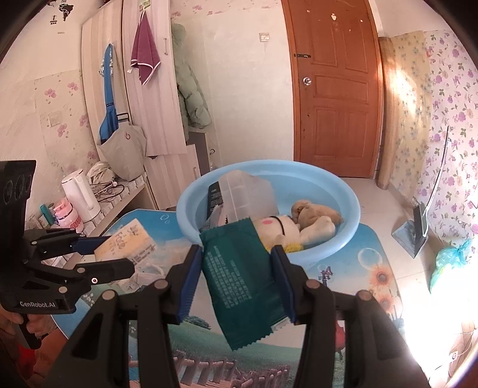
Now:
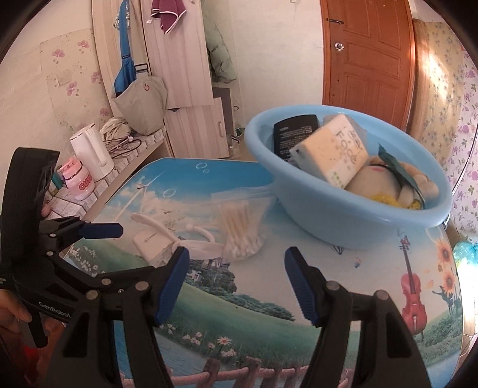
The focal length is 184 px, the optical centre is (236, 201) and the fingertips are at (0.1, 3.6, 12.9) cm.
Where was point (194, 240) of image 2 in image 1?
[149, 273]
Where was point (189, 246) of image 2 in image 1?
[143, 277]
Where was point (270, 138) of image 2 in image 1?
[204, 198]
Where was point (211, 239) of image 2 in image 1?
[162, 273]
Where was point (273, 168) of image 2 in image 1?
[185, 234]
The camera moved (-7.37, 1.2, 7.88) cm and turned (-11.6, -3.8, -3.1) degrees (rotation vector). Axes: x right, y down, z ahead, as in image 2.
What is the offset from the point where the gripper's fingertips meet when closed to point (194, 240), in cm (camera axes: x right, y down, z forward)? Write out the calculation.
In image 1: (149, 273)
Lens distortion: too large to triangulate
Depth ≈ 20.0 cm
Right of the camera ≈ -4.7 cm
Down from the camera ≈ 4.4 cm
From the fingertips = (right, down, depth) - fingertips = (-4.7, 4.4, 20.0) - (0.1, 3.6, 12.9) = (-4.8, 0.8, 7.1) cm
Between the fingers? no
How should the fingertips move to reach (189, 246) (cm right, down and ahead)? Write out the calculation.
In image 1: (143, 277)
Lens distortion: too large to triangulate
Depth ≈ 15.7 cm
Right of the camera ≈ -4.2 cm
Down from the camera ≈ 4.0 cm
From the fingertips = (right, down, depth) - fingertips = (-4.2, 4.0, 15.7) - (0.1, 3.6, 12.9) = (-4.3, 0.4, 2.8) cm
Between the fingers? no
